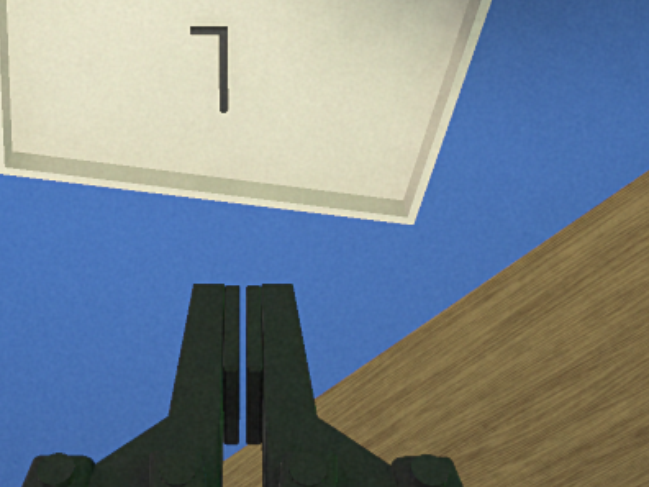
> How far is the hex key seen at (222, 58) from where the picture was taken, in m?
0.391 meters.
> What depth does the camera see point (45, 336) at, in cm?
52.3 centimeters.
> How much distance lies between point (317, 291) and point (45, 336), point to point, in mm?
191 millimeters.
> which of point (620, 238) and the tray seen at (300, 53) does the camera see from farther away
Point (620, 238).
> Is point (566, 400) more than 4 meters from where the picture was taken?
No.
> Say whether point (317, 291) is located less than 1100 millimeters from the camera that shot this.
Yes.
